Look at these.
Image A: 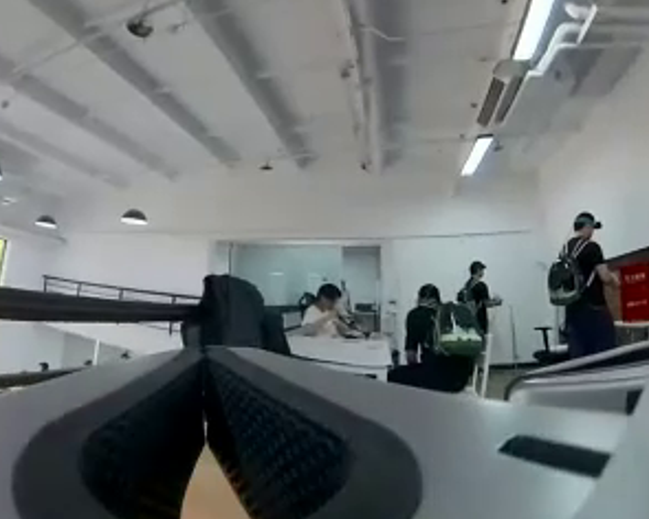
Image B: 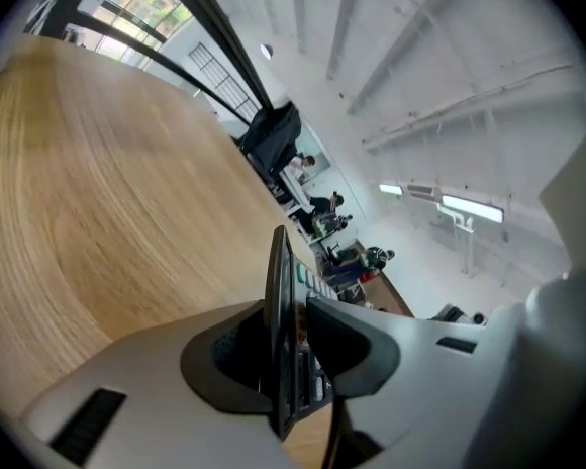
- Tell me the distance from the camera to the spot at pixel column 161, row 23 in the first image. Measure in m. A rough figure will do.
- Estimated at 2.4 meters.
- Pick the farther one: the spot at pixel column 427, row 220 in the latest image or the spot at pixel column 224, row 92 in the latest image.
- I'd go with the spot at pixel column 224, row 92 in the latest image.
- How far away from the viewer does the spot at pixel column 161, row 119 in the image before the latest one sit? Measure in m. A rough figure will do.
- Somewhere near 4.4 meters.
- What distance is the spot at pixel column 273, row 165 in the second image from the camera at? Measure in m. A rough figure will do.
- Maybe 1.2 meters.
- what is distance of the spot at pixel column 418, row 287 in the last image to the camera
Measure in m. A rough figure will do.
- The depth is 2.8 meters.
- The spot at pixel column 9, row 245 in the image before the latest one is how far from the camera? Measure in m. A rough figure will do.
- The camera is 4.7 meters from the spot at pixel column 9, row 245 in the image before the latest one.
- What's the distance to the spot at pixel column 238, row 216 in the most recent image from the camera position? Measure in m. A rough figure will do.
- Maybe 0.3 meters.
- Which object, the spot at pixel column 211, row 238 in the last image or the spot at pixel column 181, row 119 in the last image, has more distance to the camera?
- The spot at pixel column 181, row 119 in the last image is more distant.
